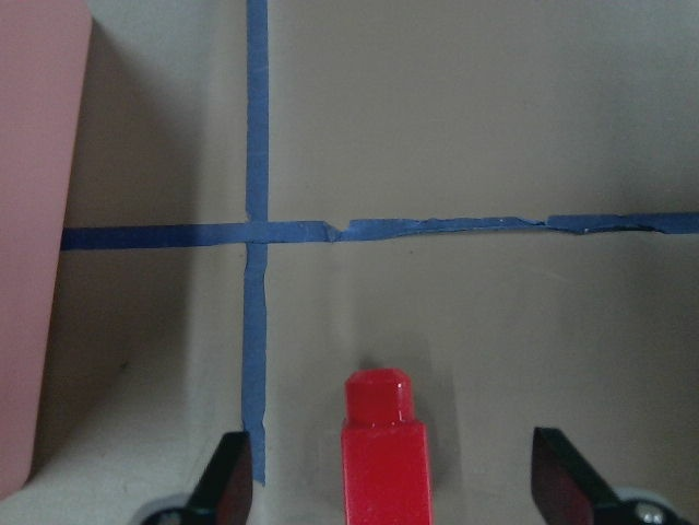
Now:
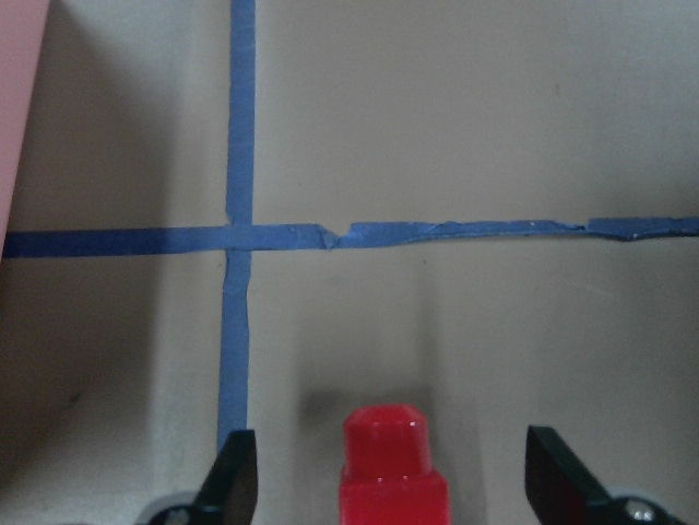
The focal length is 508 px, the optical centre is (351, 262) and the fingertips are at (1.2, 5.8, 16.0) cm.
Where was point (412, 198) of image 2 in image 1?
[401, 198]
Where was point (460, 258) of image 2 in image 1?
[441, 249]
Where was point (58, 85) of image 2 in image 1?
[101, 104]
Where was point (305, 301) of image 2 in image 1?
[312, 285]
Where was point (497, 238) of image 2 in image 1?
[471, 233]
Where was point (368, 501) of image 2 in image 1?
[363, 442]
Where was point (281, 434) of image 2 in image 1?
[293, 393]
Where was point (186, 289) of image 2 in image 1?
[213, 276]
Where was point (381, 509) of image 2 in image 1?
[374, 448]
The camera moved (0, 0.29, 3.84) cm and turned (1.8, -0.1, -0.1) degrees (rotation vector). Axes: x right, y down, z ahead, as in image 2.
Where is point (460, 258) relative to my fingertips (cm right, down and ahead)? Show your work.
Match in image 1: (441, 249)
Lens distortion: small
Without the rotation = (441, 249) rotated by (-1.8, 0.1, 0.1) degrees = (442, 265)
Shift in x = 442 - 460 = -18 px
Pixels from centre = 442 - 351 = 91 px
Depth = (focal length * move right - pixels from centre * move ahead) / shift = (508 * 0 - 91 * 3.84) / (-18) = (0 - 349.44) / (-18) = -349.44 / (-18) = 19.4 cm
Right of the camera = (x - centre x) * depth / focal length = (460 - 351) * 19.4 / 508 = 4.2 cm
Down from the camera = (y - centre y) * depth / focal length = (258 - 262) * 19.4 / 508 = -0.2 cm
Offset = (right, down, depth) - fingertips = (4.2, -0.2, 19.4) - (1.2, 5.8, 16.0) = (3.0, -6.0, 3.4) cm
If I closed now, would that point be between the fingertips? no
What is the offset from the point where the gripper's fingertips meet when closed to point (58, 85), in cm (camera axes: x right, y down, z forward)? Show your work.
Match in image 1: (101, 104)
Lens distortion: small
Without the rotation = (101, 104) rotated by (-1.8, 0.1, 0.1) degrees = (105, 121)
Shift in x = 105 - 58 = 47 px
Pixels from centre = 105 - 351 = -246 px
Depth = (focal length * move right - pixels from centre * move ahead) / shift = (508 * 0 - (-246) * 3.84) / 47 = (0 - (-944.64)) / 47 = 944.64 / 47 = 20.1 cm
Right of the camera = (x - centre x) * depth / focal length = (58 - 351) * 20.1 / 508 = -11.6 cm
Down from the camera = (y - centre y) * depth / focal length = (85 - 262) * 20.1 / 508 = -7.0 cm
Offset = (right, down, depth) - fingertips = (-11.6, -7.0, 20.1) - (1.2, 5.8, 16.0) = (-12.8, -12.8, 4.1) cm
If I closed now, would that point be between the fingertips? no
